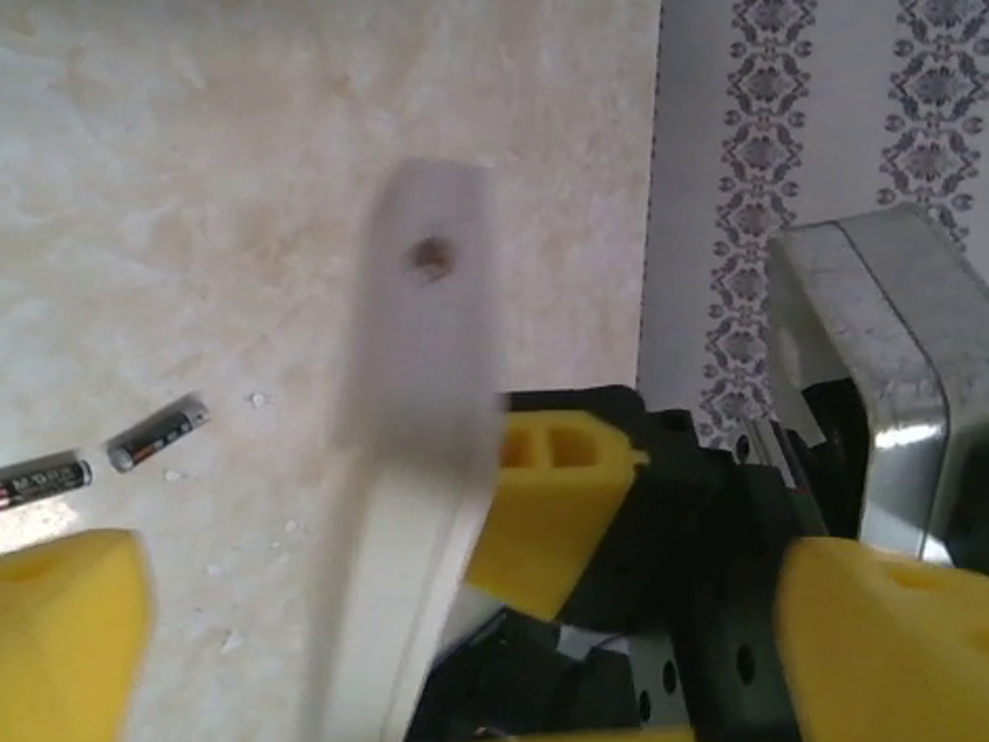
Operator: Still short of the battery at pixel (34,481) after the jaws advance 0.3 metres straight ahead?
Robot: no
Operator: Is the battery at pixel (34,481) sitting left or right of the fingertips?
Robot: left
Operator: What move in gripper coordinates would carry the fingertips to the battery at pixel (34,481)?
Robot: left 0.152 metres; down 0.120 metres; forward 0.157 metres
